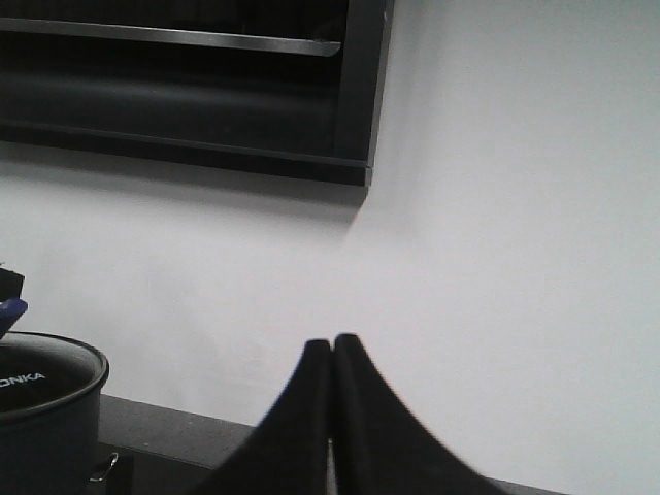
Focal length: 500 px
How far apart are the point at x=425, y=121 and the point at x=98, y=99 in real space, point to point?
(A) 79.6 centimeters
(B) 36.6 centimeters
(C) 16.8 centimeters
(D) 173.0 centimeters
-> (B)
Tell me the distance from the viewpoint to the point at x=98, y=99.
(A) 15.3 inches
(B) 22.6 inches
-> (B)
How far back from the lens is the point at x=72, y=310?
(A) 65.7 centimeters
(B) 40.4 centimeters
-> (A)
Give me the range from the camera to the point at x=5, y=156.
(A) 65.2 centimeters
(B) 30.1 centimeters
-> (A)
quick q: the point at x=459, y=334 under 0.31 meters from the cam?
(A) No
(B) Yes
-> (A)
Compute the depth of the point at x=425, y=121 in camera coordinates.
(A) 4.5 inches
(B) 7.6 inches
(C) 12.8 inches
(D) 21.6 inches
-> (D)
